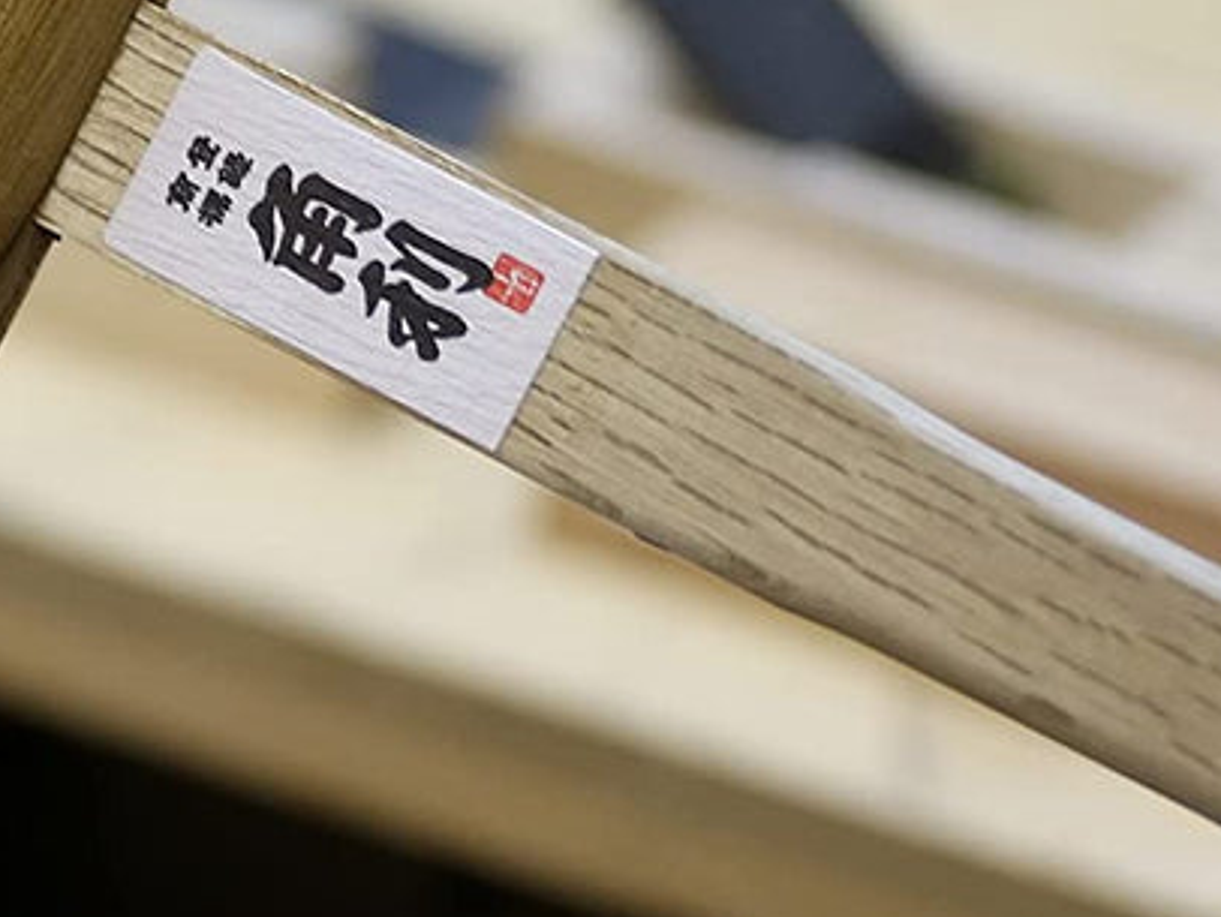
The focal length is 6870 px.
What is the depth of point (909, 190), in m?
1.099
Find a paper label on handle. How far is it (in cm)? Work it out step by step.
Pixel: (350, 245)
Opposite edges: (148, 148), (548, 350)
Size in the image = √((548 − 148)² + (350 − 148)²) = 448 px
Physical size ≈ 4.9 cm
Depth = focal length × physical size / size in the image = 6870 × 4.9 / 448 = 75.1 cm
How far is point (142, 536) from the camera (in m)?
1.060
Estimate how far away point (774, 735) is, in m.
1.032
